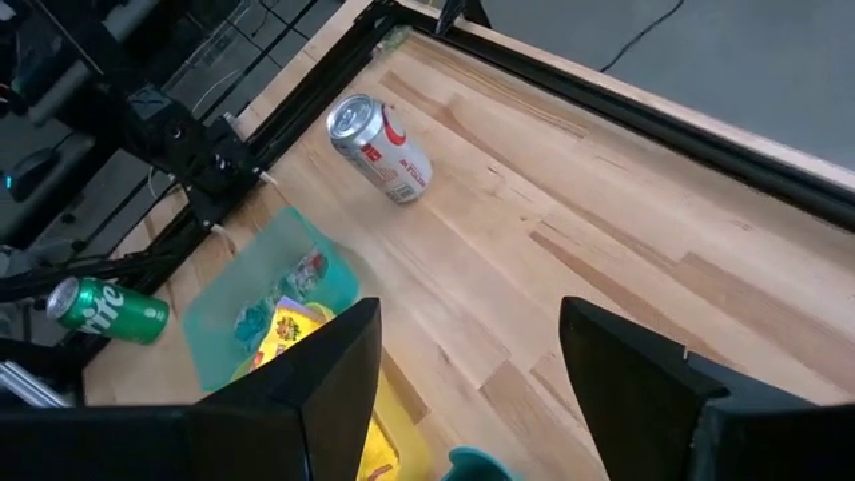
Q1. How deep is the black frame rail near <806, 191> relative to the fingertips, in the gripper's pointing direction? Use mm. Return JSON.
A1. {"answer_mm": 214}

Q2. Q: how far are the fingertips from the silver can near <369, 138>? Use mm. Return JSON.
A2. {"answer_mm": 333}

